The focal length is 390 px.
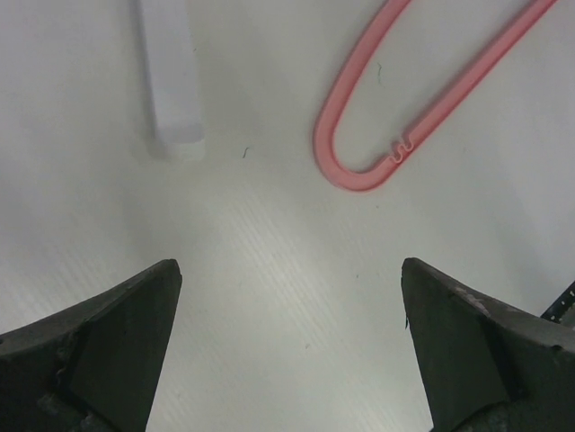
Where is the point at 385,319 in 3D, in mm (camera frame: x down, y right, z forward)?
(90, 86, 335)

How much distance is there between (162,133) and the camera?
0.245 metres

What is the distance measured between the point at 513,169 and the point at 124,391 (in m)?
0.405

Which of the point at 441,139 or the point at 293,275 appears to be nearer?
the point at 293,275

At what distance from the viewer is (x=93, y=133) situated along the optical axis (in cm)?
24.7

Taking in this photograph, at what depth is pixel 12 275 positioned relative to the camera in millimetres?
233

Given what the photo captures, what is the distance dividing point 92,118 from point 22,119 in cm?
3.8

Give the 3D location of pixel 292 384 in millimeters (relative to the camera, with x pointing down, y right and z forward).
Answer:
(133, 4, 305)

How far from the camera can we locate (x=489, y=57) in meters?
0.360

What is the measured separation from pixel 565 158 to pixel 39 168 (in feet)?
1.608

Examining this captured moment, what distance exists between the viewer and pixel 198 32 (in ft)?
0.878

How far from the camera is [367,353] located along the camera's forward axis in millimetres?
330

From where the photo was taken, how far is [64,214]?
0.795ft

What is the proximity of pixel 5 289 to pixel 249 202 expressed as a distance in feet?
0.523

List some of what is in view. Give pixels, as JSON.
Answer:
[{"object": "pink hanger", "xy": [355, 183]}]

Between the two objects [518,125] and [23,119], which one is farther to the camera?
[518,125]

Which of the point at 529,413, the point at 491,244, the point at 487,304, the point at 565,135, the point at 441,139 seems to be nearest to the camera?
the point at 529,413

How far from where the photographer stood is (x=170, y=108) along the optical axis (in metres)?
0.245
